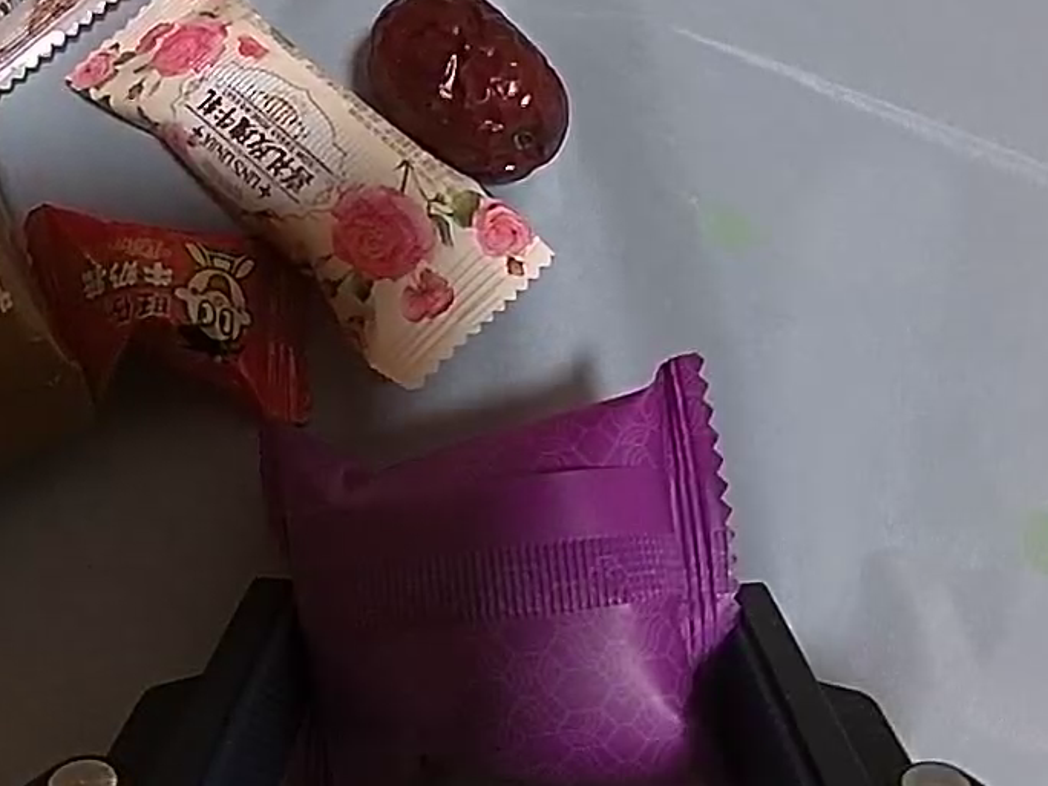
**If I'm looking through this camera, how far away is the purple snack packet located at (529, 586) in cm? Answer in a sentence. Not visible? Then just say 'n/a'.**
It's 9.4 cm away.

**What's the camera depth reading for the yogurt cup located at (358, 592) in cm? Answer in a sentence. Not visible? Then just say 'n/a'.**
n/a

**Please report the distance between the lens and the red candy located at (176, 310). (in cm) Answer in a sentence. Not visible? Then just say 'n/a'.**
I'd say 11.4 cm.

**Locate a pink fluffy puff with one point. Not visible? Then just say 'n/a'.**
n/a

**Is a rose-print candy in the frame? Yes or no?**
yes

